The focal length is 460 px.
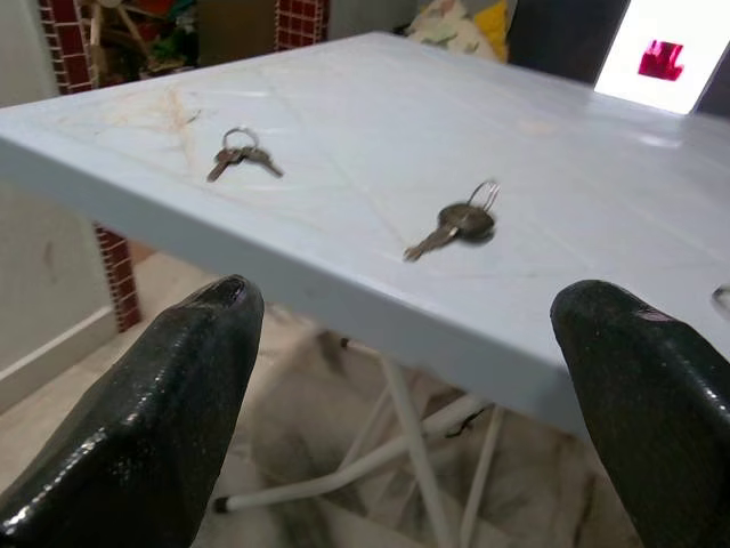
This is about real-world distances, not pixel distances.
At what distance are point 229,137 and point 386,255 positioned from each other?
19.5cm

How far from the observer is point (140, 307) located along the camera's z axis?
116.4 cm

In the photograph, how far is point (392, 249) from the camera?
26.7 centimetres

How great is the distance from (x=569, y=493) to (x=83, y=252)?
114.7 centimetres

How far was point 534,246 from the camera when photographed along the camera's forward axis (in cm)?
28.9

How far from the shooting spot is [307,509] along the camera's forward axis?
2.794 ft

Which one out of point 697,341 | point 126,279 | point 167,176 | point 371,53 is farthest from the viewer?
point 126,279

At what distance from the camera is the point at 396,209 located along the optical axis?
30.9cm

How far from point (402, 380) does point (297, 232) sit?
0.311m

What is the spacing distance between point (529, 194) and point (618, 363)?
30.1 cm

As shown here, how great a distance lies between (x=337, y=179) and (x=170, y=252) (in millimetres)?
125

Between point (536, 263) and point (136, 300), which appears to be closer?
point (536, 263)

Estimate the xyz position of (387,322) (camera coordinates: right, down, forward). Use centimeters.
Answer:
(1.2, 2.7, 23.2)

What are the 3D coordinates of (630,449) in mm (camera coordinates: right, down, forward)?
(43, 29, 74)

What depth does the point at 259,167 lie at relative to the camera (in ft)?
1.106

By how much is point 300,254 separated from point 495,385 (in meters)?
0.121

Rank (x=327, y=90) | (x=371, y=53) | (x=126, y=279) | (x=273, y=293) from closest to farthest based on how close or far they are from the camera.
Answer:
(x=273, y=293) → (x=327, y=90) → (x=371, y=53) → (x=126, y=279)

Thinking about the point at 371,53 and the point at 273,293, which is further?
the point at 371,53

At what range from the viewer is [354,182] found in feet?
1.103

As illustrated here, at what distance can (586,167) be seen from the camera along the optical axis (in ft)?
1.412

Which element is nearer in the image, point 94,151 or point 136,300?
point 94,151

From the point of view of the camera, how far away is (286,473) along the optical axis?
0.899 metres

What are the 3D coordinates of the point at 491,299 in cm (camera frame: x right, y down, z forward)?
(6.6, 1.6, 23.7)
